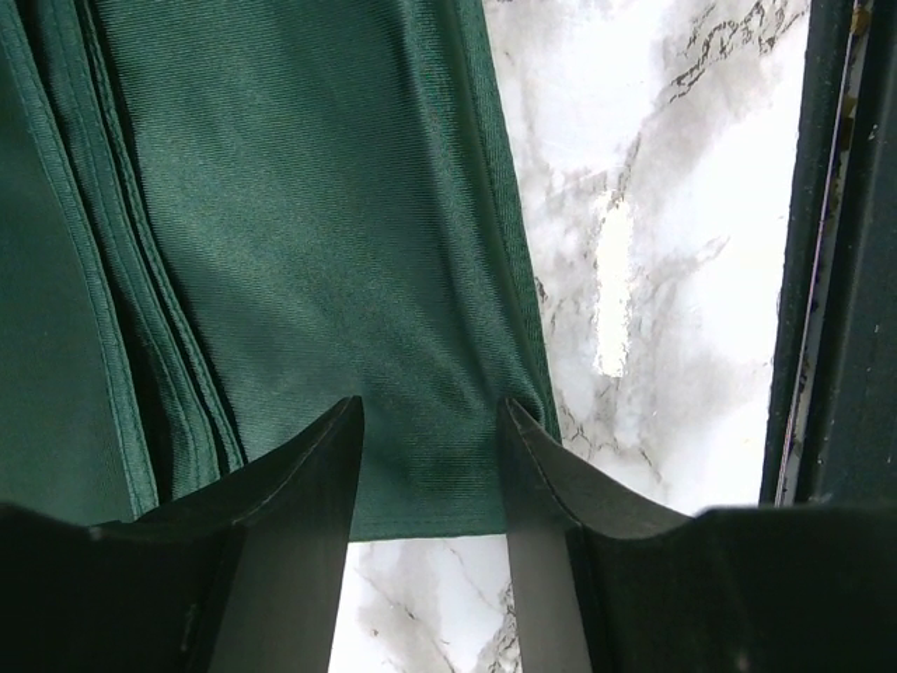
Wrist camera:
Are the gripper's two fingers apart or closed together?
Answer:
Apart
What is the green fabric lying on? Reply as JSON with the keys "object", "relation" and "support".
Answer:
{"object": "green fabric", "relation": "on", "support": "marble-patterned surface"}
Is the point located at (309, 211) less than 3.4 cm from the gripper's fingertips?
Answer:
no
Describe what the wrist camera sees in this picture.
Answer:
A dark green piece of fabric with stitched seams lies on a white and grey marble-patterned surface. Two dark gripper fingers reach in from the bottom of the view. A dark edge or frame runs along the right side, and a bright reflection shows on the marble.
